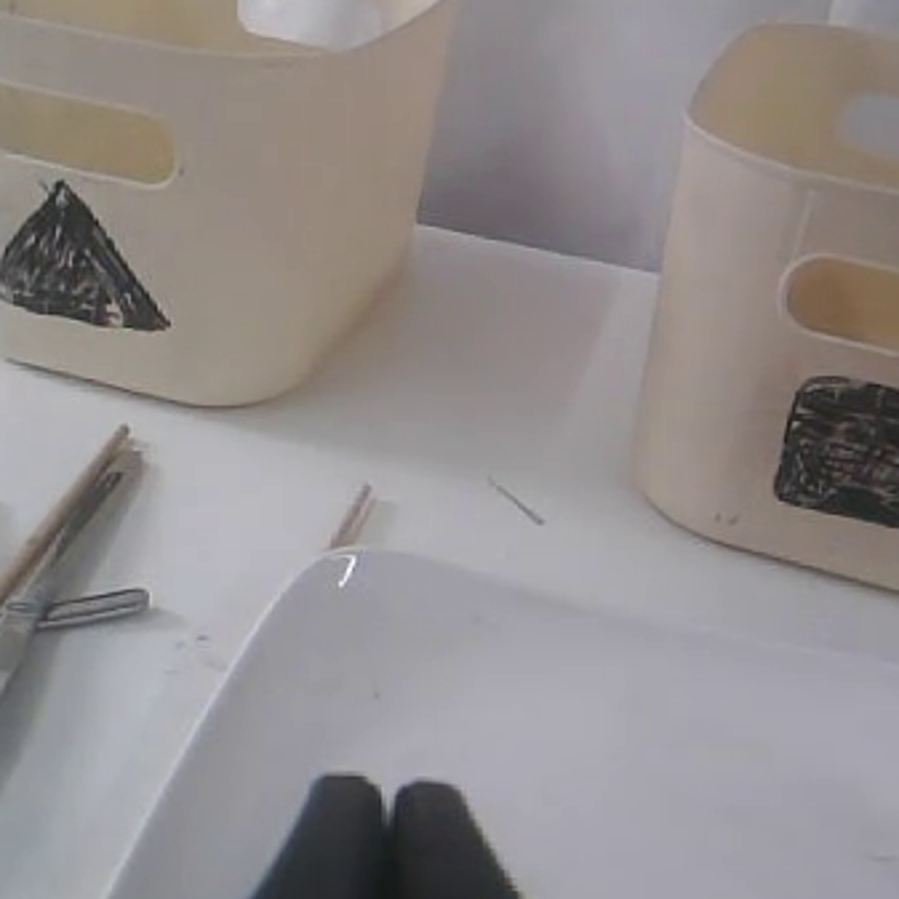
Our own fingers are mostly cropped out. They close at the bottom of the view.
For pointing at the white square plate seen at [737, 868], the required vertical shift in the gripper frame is down.
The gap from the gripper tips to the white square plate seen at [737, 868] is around 260mm.
